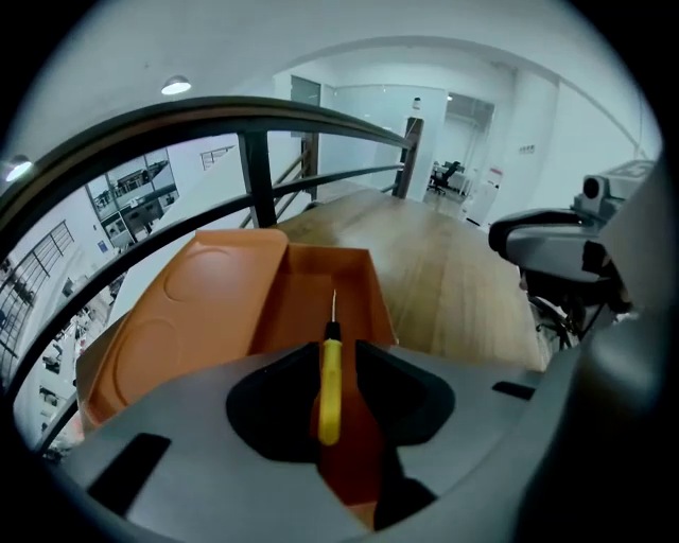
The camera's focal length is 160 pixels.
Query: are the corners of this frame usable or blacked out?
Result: The corners are blacked out by the round fisheye view.
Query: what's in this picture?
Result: A wrist or hand-held gripper's view of a yellow-handled screwdriver between its black fingers, over an open orange box on a wooden table by a railing, with an office space around it.
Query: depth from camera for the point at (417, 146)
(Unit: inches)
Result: 44.4 in
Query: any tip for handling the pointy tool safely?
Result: Hold the handle, keep the tip clear of people.
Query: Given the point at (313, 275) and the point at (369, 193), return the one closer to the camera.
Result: the point at (313, 275)
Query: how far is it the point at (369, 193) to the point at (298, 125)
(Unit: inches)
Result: 12.7 in
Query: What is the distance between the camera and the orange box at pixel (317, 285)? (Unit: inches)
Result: 8.3 in
